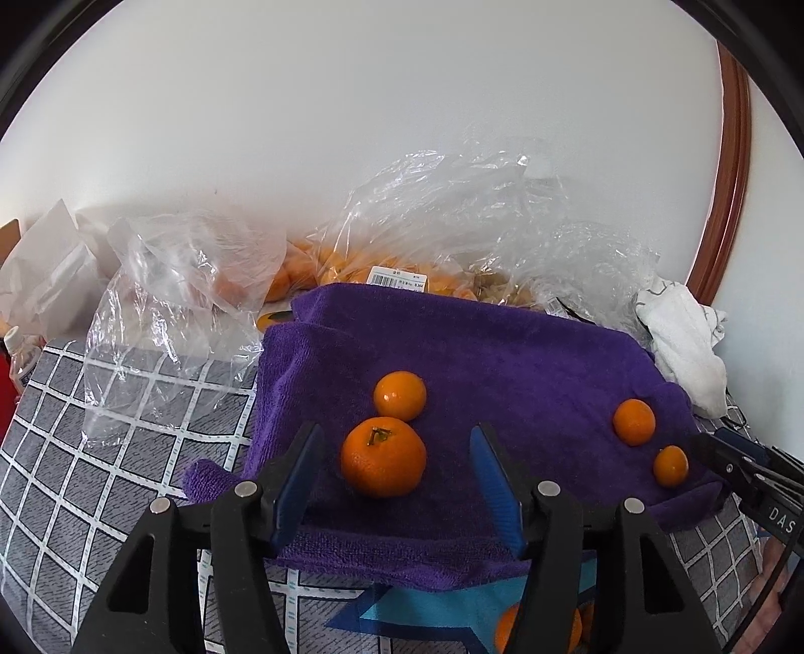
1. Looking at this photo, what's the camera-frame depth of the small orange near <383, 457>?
5.3 in
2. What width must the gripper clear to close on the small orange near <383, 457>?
1.6 in
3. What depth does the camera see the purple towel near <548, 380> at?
9.7 in
